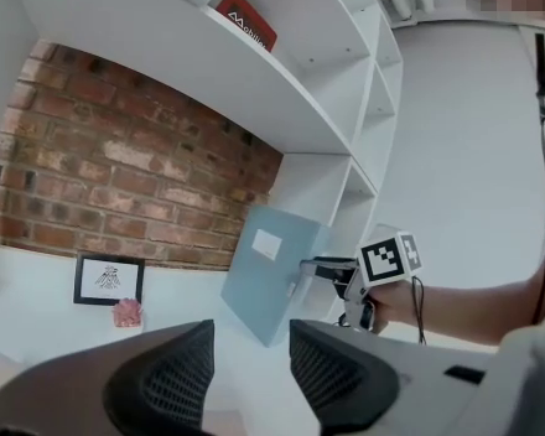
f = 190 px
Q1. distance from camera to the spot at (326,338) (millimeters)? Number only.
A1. 71

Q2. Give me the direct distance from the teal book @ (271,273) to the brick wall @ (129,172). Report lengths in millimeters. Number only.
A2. 429

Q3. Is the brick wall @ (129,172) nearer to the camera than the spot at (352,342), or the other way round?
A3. spot at (352,342)

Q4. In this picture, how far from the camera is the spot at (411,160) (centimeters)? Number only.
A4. 86.8

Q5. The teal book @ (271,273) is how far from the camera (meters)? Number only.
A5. 0.440

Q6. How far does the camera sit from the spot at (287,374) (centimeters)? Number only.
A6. 33.0

